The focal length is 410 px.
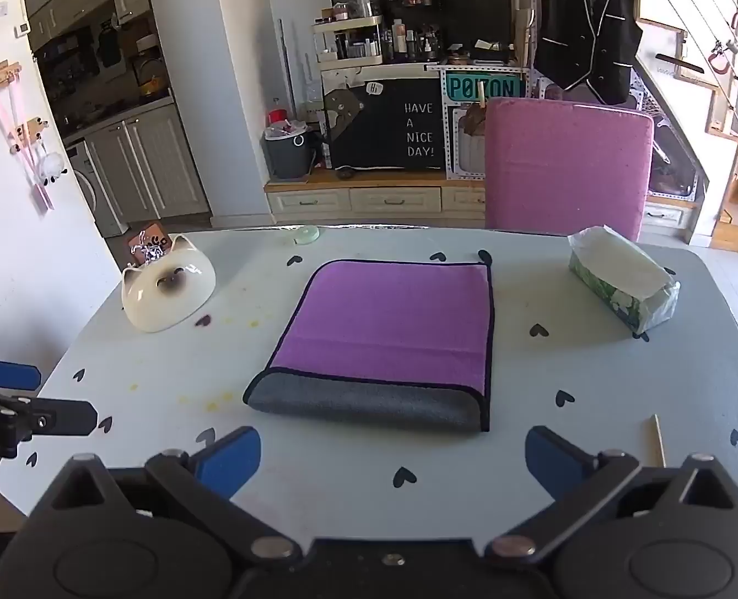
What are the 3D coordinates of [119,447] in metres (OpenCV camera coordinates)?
(-0.352, 0.197, 0.468)

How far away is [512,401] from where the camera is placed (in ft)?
1.487

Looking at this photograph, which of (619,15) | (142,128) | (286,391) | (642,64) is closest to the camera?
(286,391)

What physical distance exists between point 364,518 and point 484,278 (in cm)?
39.8

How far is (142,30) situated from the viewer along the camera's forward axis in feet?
6.132

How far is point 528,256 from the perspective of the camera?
65.4cm

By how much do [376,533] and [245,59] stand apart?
2225mm

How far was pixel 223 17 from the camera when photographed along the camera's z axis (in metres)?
1.581

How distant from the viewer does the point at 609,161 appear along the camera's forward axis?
1474mm

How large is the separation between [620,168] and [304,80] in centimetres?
182.7

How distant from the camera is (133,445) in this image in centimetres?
46.9

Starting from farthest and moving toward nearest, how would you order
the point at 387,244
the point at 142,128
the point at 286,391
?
the point at 142,128 → the point at 387,244 → the point at 286,391

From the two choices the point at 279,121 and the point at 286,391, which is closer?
the point at 286,391

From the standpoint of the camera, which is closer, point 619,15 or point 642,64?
point 619,15

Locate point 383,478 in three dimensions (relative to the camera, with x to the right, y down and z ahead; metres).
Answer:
(0.014, 0.189, 0.405)

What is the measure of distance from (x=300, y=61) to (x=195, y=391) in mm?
2259

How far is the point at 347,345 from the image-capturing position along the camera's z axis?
1.816 feet

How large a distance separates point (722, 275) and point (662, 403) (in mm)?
1914

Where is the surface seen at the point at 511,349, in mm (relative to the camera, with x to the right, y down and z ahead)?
(187, 64, 513)

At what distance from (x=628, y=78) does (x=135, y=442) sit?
6.650 feet

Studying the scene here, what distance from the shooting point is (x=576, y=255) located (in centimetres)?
58.0

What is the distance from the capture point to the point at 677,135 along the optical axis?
1.448 m

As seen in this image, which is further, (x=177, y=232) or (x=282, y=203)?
(x=177, y=232)
